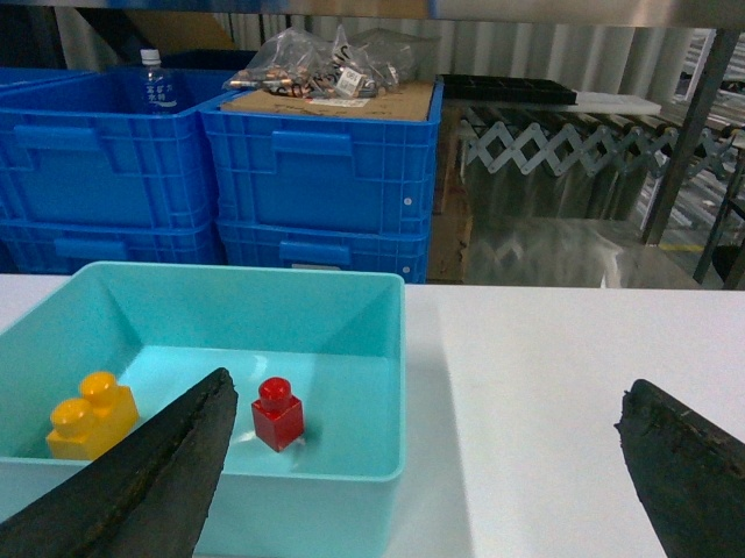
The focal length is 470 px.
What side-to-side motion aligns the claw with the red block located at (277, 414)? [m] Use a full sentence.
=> Seen from the wrist camera, the red block located at (277, 414) is offset from the fingertips by 0.094 metres to the left.
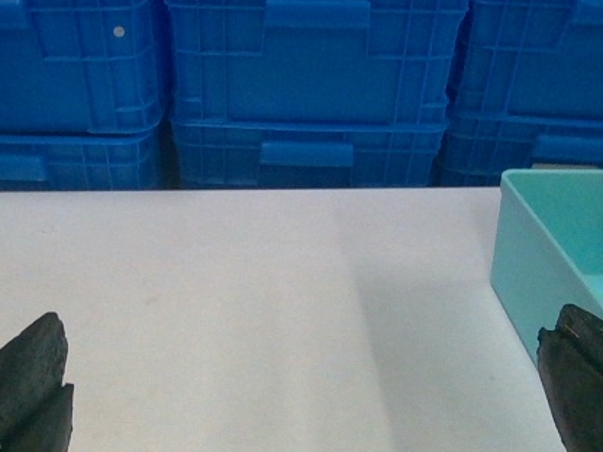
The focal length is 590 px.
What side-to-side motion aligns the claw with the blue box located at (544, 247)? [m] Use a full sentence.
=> Seen from the wrist camera, the blue box located at (544, 247) is offset from the fingertips by 0.182 metres to the right.
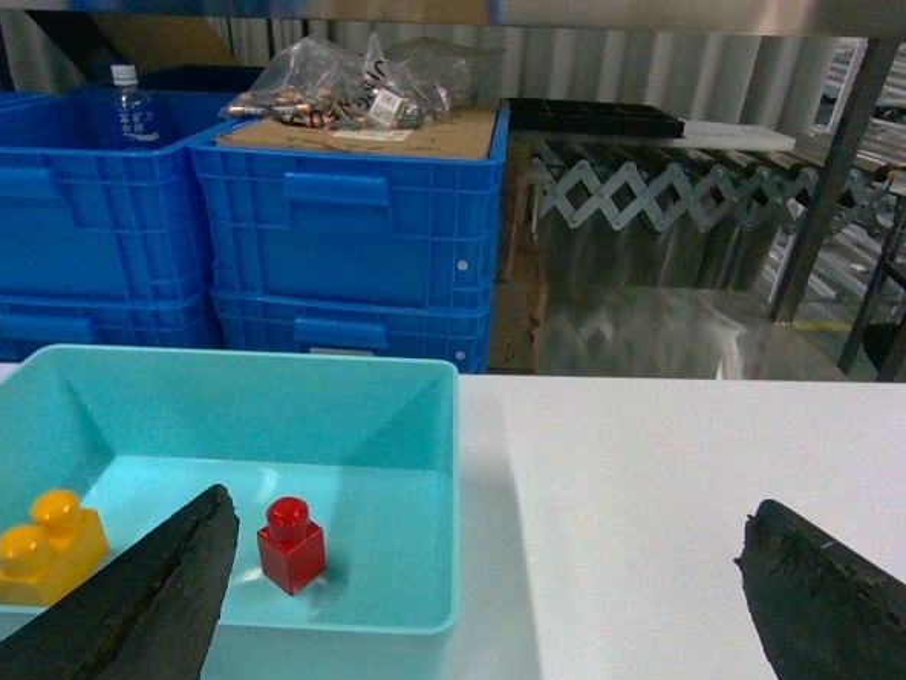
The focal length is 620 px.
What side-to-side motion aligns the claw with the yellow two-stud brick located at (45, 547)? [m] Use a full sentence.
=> Seen from the wrist camera, the yellow two-stud brick located at (45, 547) is offset from the fingertips by 0.229 metres to the left.
